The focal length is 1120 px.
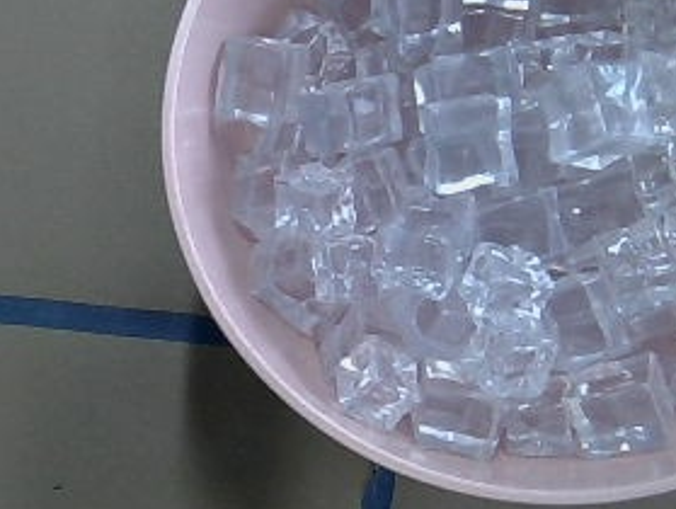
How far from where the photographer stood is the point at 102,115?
16.09 inches

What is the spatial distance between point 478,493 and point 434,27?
14.3cm

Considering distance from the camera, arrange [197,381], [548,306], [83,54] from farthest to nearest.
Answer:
[83,54] > [197,381] > [548,306]

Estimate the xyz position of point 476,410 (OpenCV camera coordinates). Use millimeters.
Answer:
(40, 46, 333)

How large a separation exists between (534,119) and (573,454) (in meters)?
0.098

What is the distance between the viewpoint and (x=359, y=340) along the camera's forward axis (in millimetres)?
336

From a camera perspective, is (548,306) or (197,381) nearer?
(548,306)

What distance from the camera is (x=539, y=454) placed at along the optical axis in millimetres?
333

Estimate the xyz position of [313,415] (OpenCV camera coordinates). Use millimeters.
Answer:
(-6, 42, 289)

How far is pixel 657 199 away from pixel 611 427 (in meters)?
0.067

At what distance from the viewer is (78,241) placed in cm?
39.8

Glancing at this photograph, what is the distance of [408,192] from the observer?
33.9 centimetres

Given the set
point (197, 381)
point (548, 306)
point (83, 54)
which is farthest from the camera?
point (83, 54)

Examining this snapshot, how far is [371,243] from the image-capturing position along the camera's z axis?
33.9 centimetres

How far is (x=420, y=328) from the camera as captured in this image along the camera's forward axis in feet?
1.097

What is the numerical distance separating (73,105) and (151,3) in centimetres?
4.7

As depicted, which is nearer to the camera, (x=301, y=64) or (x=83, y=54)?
(x=301, y=64)

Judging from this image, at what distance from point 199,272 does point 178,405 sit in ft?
0.334

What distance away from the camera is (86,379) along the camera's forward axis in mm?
388

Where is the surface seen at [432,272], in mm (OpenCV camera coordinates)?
(27, 6, 334)

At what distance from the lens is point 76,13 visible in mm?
417

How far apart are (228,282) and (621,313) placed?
0.373ft
